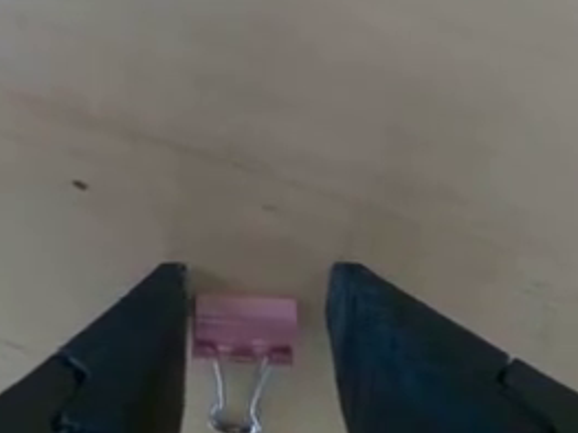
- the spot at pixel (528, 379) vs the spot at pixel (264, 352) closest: spot at pixel (528, 379)
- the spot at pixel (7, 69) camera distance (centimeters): 8
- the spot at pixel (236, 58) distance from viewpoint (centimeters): 8
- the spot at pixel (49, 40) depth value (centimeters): 8
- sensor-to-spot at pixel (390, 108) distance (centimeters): 9
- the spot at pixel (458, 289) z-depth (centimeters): 10
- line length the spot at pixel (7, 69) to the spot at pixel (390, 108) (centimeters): 5
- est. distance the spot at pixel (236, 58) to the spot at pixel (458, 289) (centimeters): 4
